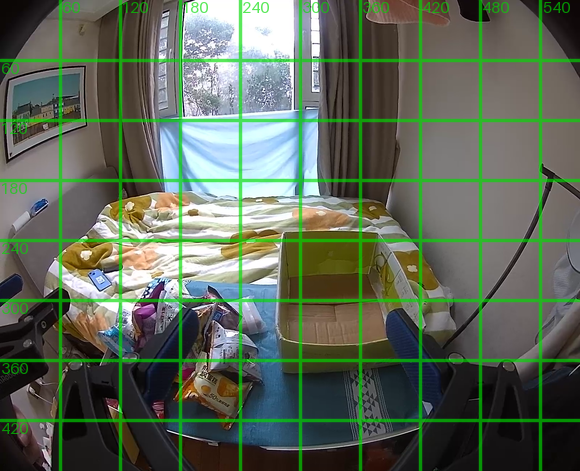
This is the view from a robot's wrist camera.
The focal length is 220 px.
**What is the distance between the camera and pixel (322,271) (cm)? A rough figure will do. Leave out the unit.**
57

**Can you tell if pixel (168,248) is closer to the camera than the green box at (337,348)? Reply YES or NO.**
NO

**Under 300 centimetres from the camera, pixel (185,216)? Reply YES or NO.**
YES

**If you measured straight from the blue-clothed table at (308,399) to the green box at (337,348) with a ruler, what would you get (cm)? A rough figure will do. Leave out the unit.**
12

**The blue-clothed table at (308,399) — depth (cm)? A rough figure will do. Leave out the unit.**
32

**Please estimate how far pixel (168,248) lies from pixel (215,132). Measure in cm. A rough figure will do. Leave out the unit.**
92

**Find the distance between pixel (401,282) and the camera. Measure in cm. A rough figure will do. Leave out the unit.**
40

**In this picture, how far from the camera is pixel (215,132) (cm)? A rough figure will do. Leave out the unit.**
139

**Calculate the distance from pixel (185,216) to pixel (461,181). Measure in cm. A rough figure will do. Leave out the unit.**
141

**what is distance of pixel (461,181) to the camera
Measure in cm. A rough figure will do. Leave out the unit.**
72

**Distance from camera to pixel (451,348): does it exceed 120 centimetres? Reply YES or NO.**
NO

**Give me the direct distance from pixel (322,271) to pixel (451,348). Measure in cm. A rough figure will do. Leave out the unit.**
71

